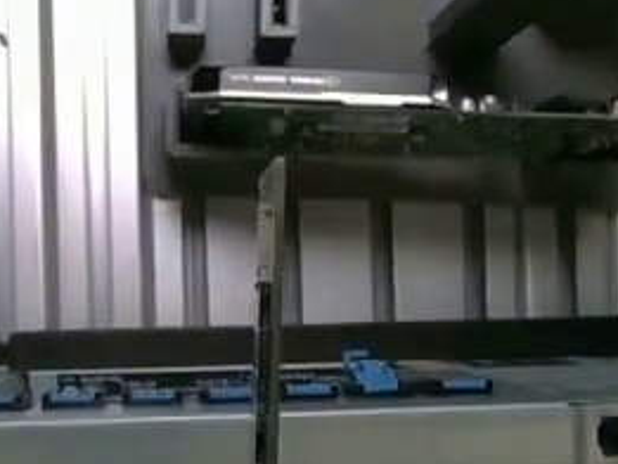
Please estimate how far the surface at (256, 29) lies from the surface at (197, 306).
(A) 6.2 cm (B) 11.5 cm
(B)
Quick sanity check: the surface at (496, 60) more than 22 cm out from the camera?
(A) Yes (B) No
(A)
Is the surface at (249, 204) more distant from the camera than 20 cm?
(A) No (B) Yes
(B)
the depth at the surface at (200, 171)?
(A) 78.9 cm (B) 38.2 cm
(B)
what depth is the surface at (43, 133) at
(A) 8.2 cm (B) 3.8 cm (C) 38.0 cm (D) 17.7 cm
(C)
